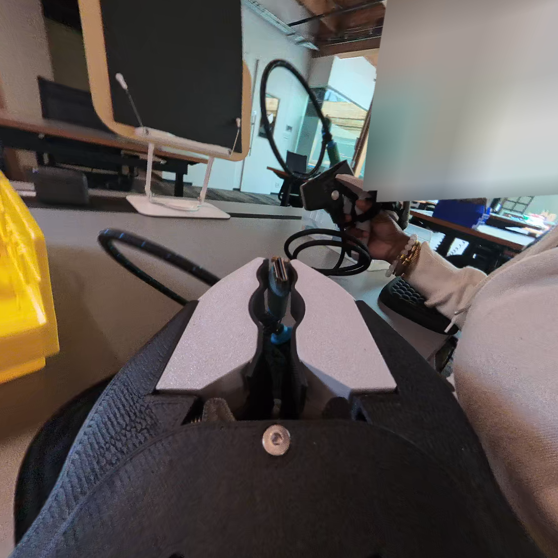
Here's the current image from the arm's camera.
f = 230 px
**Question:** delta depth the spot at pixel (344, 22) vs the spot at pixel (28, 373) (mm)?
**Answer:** 4080 millimeters.

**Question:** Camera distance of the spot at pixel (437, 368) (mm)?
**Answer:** 295 millimeters.

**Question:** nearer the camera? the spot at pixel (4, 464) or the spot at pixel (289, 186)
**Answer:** The spot at pixel (4, 464).

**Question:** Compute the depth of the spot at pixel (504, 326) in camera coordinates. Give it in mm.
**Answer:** 128 millimeters.

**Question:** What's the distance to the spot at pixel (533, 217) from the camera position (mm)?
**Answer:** 3655 millimeters.

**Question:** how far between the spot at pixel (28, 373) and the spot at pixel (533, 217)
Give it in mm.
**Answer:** 5521 millimeters.

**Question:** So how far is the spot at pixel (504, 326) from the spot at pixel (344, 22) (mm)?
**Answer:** 6321 millimeters.

